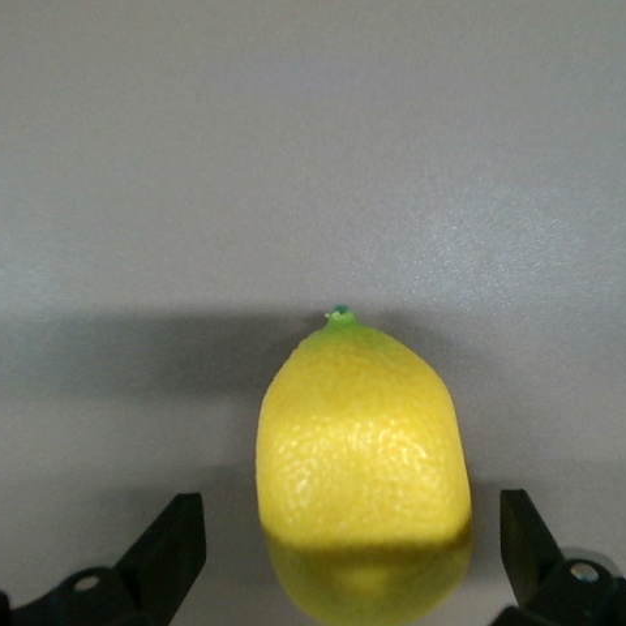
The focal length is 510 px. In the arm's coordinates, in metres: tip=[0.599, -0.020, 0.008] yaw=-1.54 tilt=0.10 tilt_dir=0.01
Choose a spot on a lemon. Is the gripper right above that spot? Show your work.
Lemon: pixel (364, 477)
Where the gripper would land: (353, 498)
Gap right in the image ≈ 0.005 m
Gap up in the image ≈ 0.022 m
Image right, in the arm's axes = (cos(yaw), sin(yaw)) = (cos(-1.54), sin(-1.54)) = (0.031, -1.000)
Image up, in the arm's axes = (-sin(yaw), cos(yaw)) = (1.000, 0.031)
Move = gap right × image right + gap up × image up = 0.005 × (0.031, -1.000) + 0.022 × (1.000, 0.031) = (0.022, -0.004) m
Goal = tip + move = (0.599, -0.020) + (0.022, -0.004) = (0.621, -0.024) m
Distance to move = √(0.022² + (-0.004)²) = 0.022 m
Lined up (within 0.02 m)? 0.022 ≥ 0.02, so no
